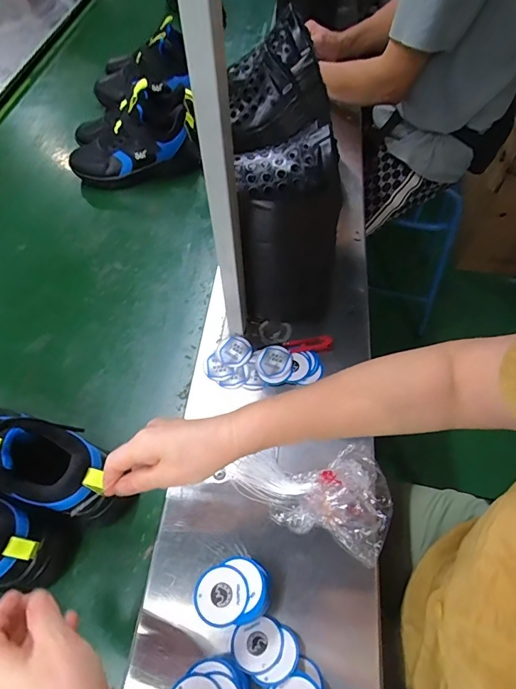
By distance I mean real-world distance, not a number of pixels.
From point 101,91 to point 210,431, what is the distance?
0.932 meters

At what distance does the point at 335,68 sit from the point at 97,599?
1.034 metres

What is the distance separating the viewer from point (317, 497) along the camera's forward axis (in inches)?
17.16

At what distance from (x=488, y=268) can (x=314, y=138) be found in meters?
1.482

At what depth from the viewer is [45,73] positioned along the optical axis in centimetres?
106.7

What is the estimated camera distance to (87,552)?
45.2 cm

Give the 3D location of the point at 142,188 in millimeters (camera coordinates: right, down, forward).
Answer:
(-224, -303, 824)

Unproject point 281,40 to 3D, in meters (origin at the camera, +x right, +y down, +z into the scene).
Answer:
(0.034, -0.423, 0.591)

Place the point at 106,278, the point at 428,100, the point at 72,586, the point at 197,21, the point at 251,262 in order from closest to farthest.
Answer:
1. the point at 197,21
2. the point at 72,586
3. the point at 251,262
4. the point at 106,278
5. the point at 428,100

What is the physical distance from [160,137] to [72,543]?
69.3 cm

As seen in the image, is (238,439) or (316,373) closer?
(238,439)

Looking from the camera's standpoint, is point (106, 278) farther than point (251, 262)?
Yes

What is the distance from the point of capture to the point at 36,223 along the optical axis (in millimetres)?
749

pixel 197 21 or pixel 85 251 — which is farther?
pixel 85 251

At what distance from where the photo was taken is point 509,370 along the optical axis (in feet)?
0.941

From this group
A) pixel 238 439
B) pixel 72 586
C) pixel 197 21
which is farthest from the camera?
pixel 72 586

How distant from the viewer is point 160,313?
0.646 metres

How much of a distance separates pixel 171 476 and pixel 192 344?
0.290 m

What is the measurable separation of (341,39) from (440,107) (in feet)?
1.111

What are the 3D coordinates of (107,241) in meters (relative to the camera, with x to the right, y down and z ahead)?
(-0.257, -0.176, 0.724)

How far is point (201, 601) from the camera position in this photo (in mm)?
363

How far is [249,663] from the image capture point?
360 millimetres

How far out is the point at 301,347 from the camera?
568mm
